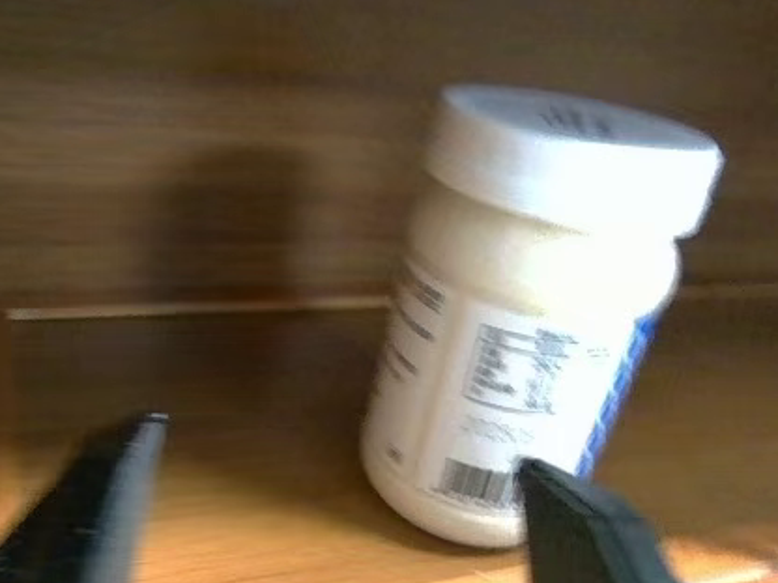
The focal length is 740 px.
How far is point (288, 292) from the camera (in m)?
0.270
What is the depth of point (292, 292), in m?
0.271
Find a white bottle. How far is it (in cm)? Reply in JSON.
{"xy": [539, 277], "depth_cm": 13.4}
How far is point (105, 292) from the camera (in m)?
0.249
